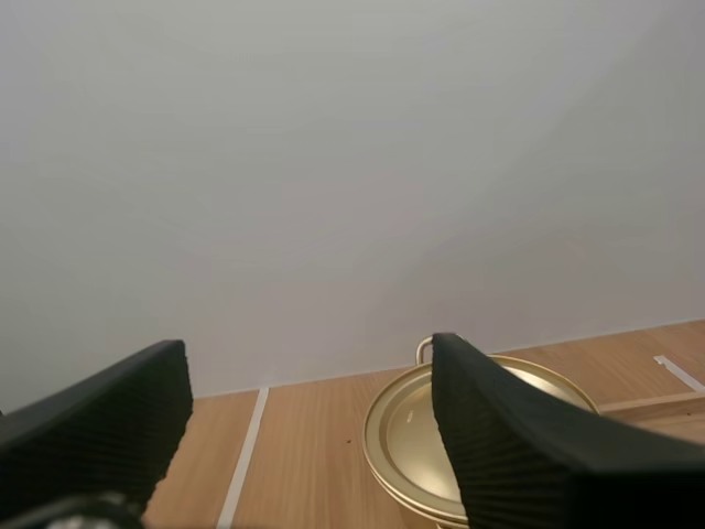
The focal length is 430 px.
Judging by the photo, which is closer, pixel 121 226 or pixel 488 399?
pixel 488 399

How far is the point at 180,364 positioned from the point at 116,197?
0.408 m

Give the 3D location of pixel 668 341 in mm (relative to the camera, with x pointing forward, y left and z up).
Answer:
(487, -354, -89)

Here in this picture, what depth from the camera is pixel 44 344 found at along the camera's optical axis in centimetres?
50.8

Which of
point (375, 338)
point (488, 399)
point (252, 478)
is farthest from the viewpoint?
point (375, 338)

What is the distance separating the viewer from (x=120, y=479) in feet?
0.282

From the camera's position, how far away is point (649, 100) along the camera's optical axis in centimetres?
43.6

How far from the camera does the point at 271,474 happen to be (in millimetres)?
396

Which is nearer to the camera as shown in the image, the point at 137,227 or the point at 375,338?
the point at 137,227

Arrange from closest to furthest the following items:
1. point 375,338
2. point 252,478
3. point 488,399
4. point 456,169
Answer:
point 488,399
point 252,478
point 456,169
point 375,338

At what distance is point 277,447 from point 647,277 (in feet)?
1.507

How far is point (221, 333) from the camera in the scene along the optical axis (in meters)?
0.510

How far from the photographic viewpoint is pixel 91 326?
1.649ft

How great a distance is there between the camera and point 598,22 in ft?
1.343

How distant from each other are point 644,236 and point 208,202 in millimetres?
487

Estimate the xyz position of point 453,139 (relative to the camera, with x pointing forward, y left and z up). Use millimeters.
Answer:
(442, -96, 128)

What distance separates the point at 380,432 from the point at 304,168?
0.268 metres

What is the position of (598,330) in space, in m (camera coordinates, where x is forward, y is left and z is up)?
(0.519, -0.291, -0.081)

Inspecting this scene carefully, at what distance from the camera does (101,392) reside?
3.20 inches

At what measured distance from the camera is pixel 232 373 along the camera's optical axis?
20.81 inches

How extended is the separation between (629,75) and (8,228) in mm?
669

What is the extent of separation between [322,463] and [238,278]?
217mm

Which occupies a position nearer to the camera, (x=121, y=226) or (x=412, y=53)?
(x=412, y=53)
